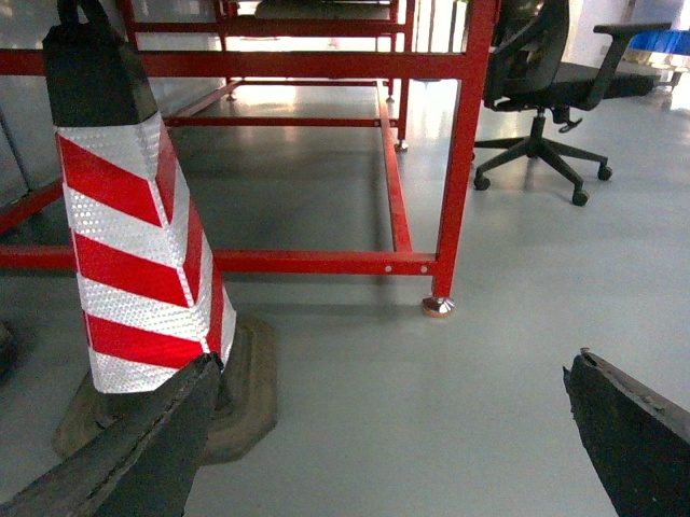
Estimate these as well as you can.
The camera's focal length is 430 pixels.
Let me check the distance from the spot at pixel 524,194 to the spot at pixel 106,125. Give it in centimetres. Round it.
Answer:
153 cm
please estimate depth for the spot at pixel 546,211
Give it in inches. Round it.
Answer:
61 in
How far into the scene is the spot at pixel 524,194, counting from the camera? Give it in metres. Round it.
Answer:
1.70 m
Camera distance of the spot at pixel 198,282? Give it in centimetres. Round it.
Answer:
69 cm
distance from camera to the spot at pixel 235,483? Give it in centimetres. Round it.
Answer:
68 cm
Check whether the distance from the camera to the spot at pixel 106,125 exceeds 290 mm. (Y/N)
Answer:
Y
